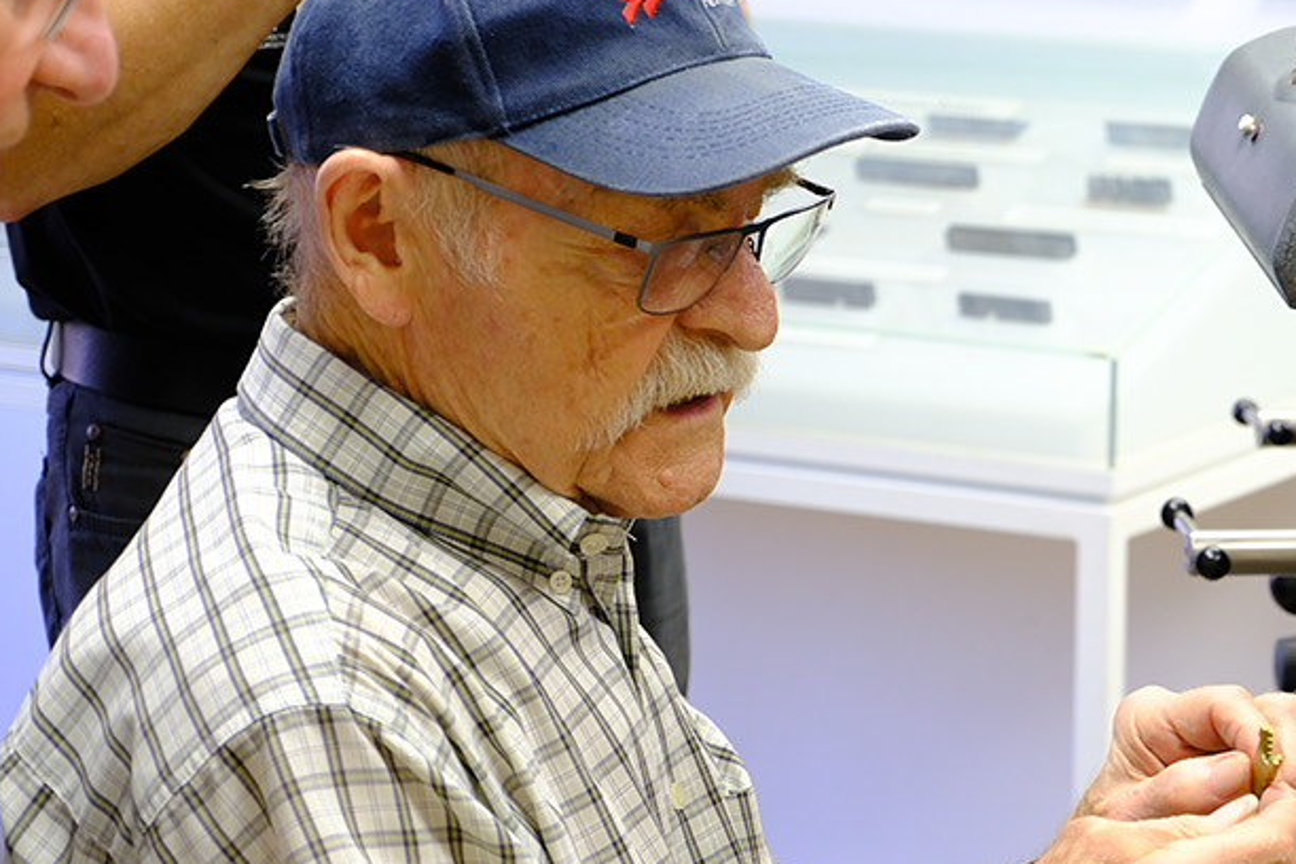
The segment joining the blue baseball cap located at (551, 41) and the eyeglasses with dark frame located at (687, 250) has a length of 0.11 meters.
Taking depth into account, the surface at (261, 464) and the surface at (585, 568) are 0.15 meters apart.
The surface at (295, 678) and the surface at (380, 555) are 0.11 meters apart.
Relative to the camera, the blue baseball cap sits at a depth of 1.88 meters.
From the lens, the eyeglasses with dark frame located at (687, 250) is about 1.91 meters away.
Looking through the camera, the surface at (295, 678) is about 1.78 meters away.
